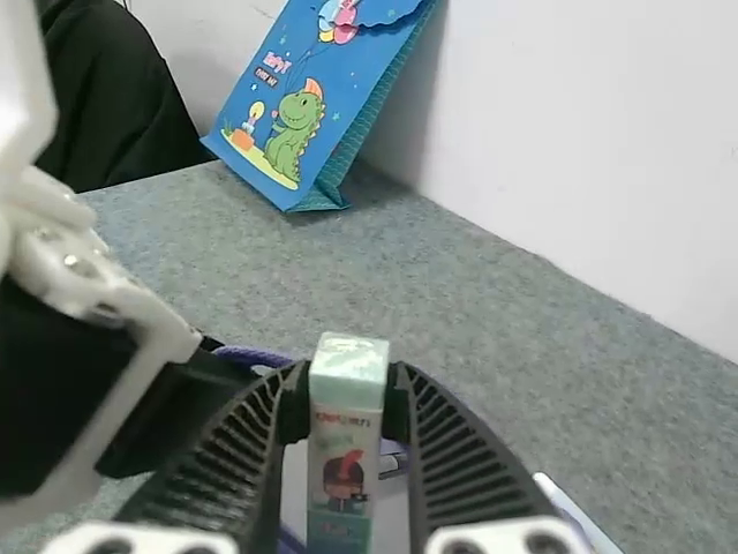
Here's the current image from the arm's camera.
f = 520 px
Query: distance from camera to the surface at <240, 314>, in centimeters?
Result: roughly 41.4 cm
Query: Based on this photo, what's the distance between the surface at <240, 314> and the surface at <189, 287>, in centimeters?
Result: roughly 5.6 cm
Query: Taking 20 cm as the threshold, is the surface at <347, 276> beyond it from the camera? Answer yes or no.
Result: yes
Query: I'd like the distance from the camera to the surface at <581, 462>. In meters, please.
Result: roughly 0.329 m
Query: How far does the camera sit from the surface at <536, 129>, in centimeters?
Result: roughly 47.8 cm
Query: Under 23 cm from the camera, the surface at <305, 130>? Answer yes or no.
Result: no
